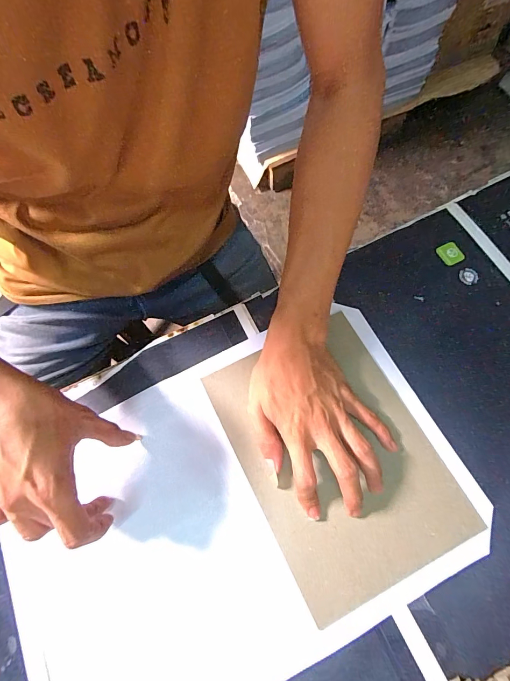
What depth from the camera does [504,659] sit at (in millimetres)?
272

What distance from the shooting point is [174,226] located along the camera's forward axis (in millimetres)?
431

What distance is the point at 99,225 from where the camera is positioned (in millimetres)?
398

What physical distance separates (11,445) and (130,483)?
0.405 ft

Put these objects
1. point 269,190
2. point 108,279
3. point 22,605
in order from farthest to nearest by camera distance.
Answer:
point 269,190 → point 108,279 → point 22,605

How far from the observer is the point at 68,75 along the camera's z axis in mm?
217

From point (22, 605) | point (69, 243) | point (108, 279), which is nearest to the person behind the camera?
point (22, 605)

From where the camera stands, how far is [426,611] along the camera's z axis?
11.27 inches

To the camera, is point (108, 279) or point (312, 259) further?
point (108, 279)

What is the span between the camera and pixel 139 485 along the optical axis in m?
0.33

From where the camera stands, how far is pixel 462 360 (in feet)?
1.22

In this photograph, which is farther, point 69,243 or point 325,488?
point 69,243

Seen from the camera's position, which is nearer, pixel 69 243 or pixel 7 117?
pixel 7 117

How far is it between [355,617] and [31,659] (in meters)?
0.27

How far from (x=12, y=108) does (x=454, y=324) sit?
1.409ft

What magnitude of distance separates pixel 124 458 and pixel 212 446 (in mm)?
85

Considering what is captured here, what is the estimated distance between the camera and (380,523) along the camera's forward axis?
1.009ft

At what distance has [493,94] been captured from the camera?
1603mm

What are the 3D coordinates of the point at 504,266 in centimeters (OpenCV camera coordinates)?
(28.3, -8.3, 38.6)

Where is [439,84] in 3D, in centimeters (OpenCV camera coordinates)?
(83.5, -115.4, 153.9)

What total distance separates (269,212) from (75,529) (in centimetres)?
138.4

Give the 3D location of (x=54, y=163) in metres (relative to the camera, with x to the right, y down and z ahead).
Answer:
(-0.164, -0.144, 0.278)

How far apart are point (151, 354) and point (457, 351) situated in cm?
33.4
